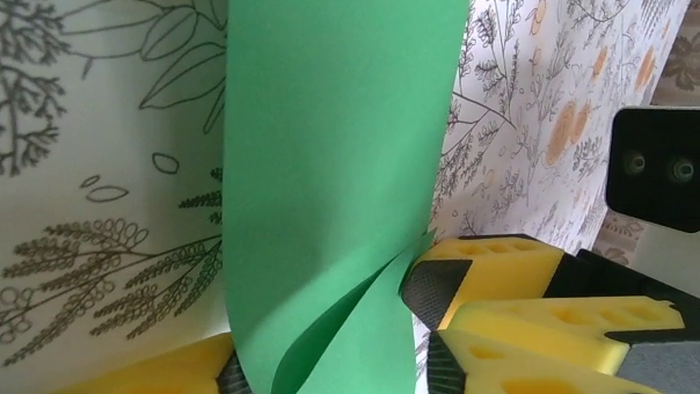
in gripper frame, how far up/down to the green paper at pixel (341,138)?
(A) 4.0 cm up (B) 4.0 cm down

(A)

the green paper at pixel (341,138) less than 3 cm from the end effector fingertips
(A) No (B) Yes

(A)

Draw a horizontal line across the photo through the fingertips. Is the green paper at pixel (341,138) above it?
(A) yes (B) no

(A)

